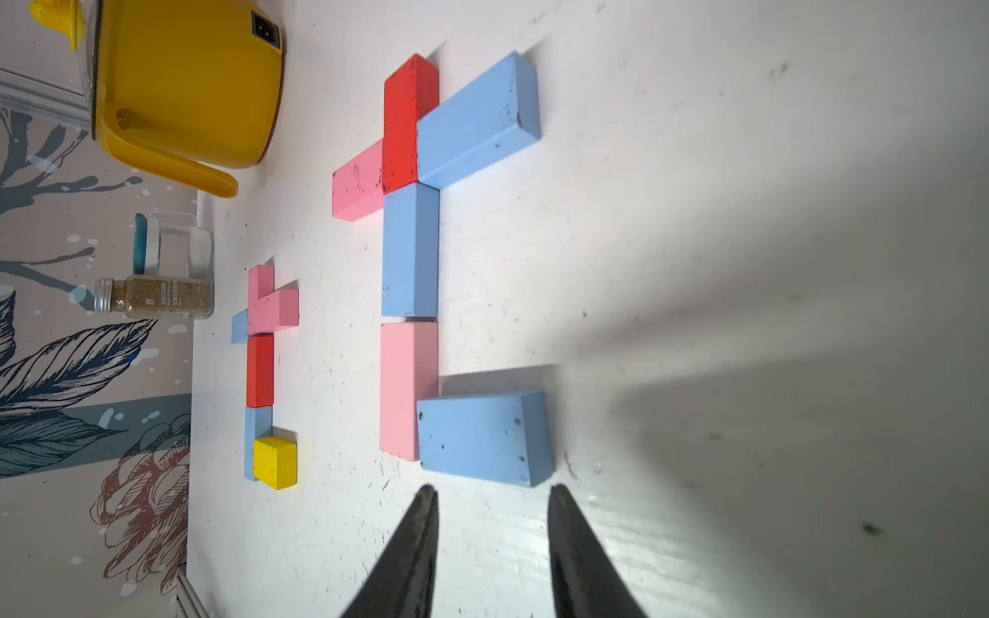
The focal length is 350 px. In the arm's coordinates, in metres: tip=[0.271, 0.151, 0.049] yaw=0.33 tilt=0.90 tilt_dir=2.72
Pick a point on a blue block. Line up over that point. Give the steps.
Blue block: pixel (481, 436)
Spot straight below the gripper: (567, 467)
Gap right in the picture ≈ -0.027 m
Gap up in the picture ≈ 0.008 m
Picture right, in the arm's axes = (cos(yaw), sin(yaw)) = (cos(0.33), sin(0.33)) = (0.946, 0.324)
Picture up, in the arm's axes = (-sin(yaw), cos(yaw)) = (-0.324, 0.946)
Move = gap right * picture right + gap up * picture up = -0.027 * (0.946, 0.324) + 0.008 * (-0.324, 0.946) = (-0.028, -0.001) m
Target = tip + move = (0.271, 0.151) + (-0.028, -0.001) = (0.243, 0.150) m
Distance to move = sqrt((-0.028)^2 + (-0.001)^2) = 0.028 m
Lined up already (within 0.02 m)? 0.028 >= 0.02, so no
